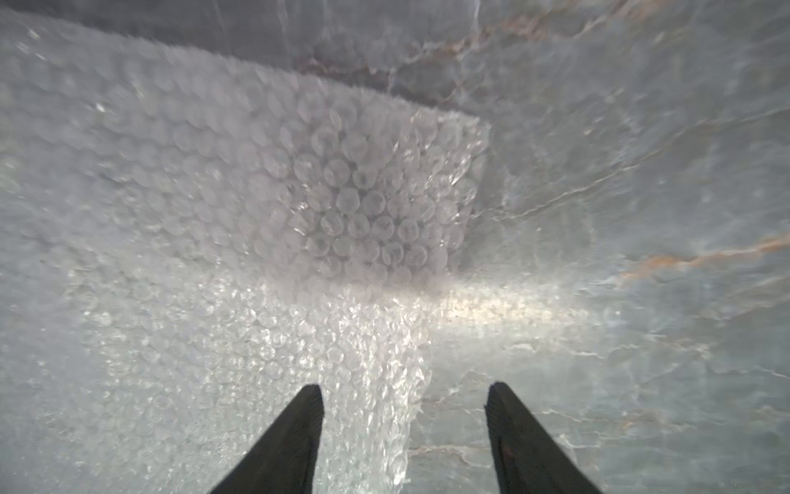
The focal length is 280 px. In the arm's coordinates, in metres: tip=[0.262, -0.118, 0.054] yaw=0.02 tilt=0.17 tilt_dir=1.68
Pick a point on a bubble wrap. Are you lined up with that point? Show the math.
Bubble wrap: at (234, 208)
Where the gripper would land: (399, 325)
Error right in the picture: about -0.072 m
Error up in the picture: about 0.054 m
Picture right, in the arm's axes = (cos(yaw), sin(yaw)) = (cos(0.02), sin(0.02)) = (1.000, 0.020)
Picture up, in the arm's axes = (-sin(yaw), cos(yaw)) = (-0.020, 1.000)
Move = error right * picture right + error up * picture up = -0.072 * (1.000, 0.020) + 0.054 * (-0.020, 1.000) = (-0.073, 0.053) m
Goal = tip + move = (0.262, -0.118) + (-0.073, 0.053) = (0.189, -0.065) m
Length of the move = sqrt((-0.073)^2 + 0.053^2) = 0.090 m
Lined up (within 0.02 m)? 0.090 >= 0.02, so no
